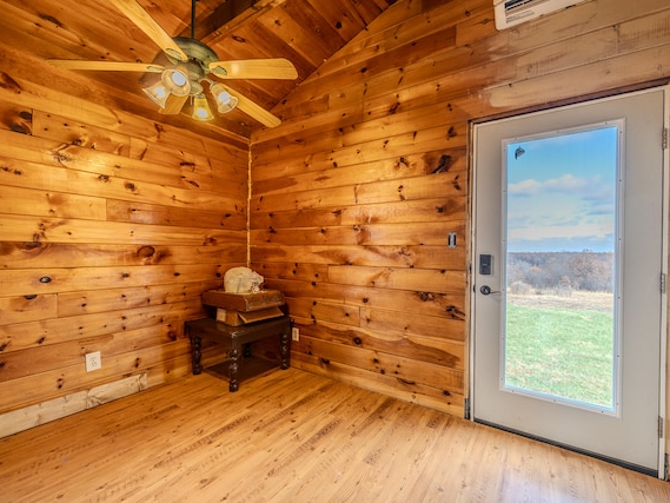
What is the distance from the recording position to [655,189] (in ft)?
5.20

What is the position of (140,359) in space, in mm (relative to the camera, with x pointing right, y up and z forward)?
(-1542, -861, 2564)

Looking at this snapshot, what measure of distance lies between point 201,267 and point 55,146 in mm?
1337

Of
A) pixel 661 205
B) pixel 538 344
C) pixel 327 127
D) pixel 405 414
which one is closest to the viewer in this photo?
pixel 661 205

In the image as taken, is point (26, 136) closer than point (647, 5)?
No

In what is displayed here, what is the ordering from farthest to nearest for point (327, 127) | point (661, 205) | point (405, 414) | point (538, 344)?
point (327, 127), point (405, 414), point (538, 344), point (661, 205)

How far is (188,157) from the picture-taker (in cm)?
286

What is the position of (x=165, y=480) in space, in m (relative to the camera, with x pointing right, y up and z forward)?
(-0.84, -1.14, 1.60)

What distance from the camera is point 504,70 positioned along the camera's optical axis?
6.57 ft

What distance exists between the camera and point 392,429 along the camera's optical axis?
2042 millimetres

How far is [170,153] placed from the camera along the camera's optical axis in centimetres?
273

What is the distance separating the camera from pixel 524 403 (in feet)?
6.33

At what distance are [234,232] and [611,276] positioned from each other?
300 centimetres

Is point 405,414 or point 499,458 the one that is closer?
point 499,458

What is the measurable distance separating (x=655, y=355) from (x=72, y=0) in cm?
378

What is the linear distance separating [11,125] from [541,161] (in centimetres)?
320

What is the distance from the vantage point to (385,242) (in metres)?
2.47

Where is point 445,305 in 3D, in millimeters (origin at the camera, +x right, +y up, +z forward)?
(777, -378, 2200)

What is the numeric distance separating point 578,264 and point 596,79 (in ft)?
3.39

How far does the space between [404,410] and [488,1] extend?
9.32ft

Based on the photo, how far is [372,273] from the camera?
254cm

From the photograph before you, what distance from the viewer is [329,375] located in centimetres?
281
